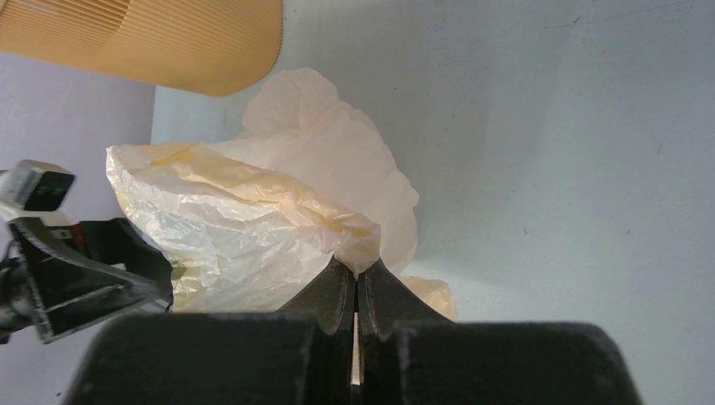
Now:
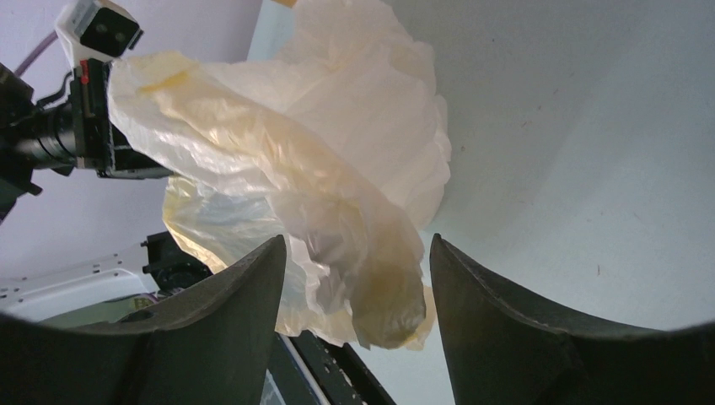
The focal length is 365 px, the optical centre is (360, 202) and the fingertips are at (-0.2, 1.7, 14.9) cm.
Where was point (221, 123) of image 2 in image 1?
[248, 181]
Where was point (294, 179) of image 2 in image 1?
[311, 215]
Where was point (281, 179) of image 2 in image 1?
[300, 217]
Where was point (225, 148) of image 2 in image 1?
[250, 200]
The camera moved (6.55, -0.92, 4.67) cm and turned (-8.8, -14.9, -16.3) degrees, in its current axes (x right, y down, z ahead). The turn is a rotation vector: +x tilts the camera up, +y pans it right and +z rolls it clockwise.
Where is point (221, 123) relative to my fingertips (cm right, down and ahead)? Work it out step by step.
Same point in image 1: (248, 181)
Lens distortion: small
Without the rotation = (248, 181) rotated by (8.8, 14.9, 16.3) degrees = (362, 109)
Parallax in x = 362 - 221 = 141 px
Pixels from centre = 362 - 360 = 2 px
Depth = (focal length * move right - pixels from centre * move ahead) / parallax = (365 * 6.55 - 2 * 4.67) / 141 = (2390.75 - 9.34) / 141 = 2381.41 / 141 = 16.9 cm
Right of the camera = (x - centre x) * depth / focal length = (221 - 360) * 16.9 / 365 = -6.4 cm
Down from the camera = (y - centre y) * depth / focal length = (123 - 202) * 16.9 / 365 = -3.7 cm
Offset = (right, down, depth) - fingertips = (-6.4, -3.7, 16.9) - (-0.2, 1.7, 14.9) = (-6.2, -5.4, 2.0) cm
Between the fingers? no
